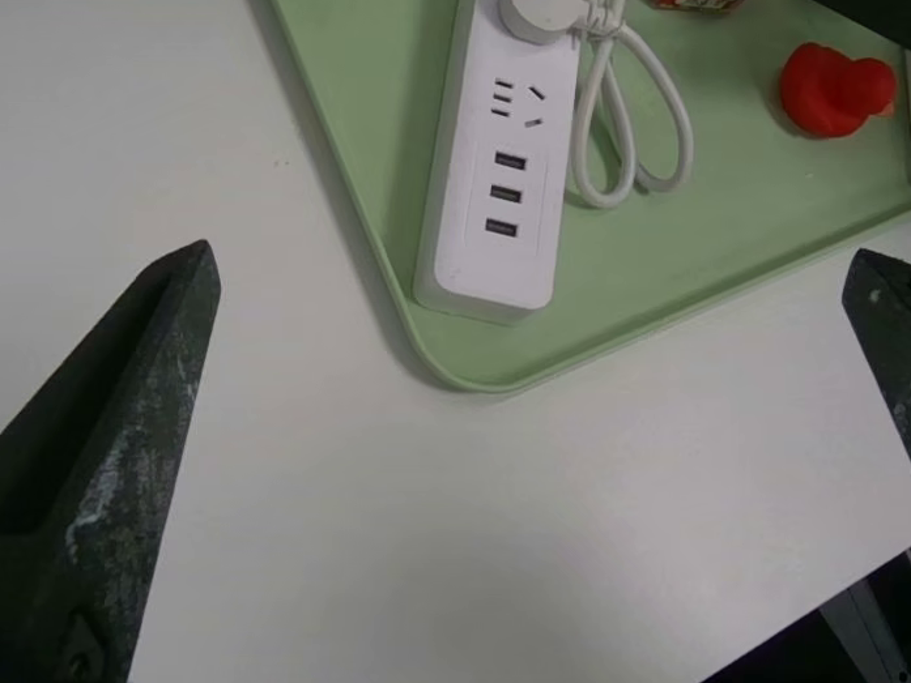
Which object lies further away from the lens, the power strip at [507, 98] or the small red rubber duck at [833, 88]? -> the small red rubber duck
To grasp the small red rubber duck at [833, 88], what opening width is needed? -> 5.2 cm
